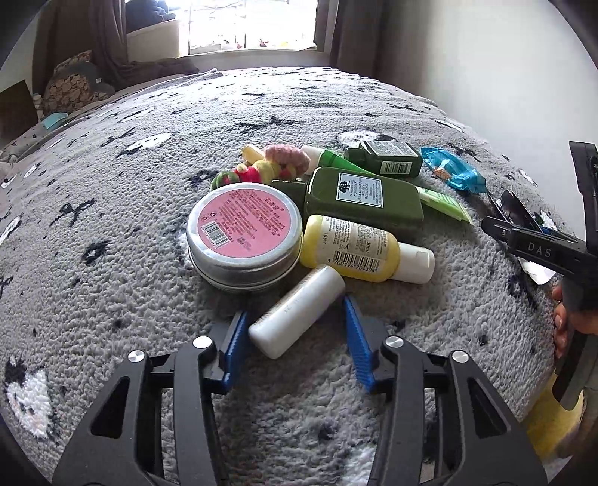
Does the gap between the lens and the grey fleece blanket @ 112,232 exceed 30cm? no
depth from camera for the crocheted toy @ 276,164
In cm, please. 16.6cm
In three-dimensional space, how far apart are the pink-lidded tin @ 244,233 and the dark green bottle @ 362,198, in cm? 7.6cm
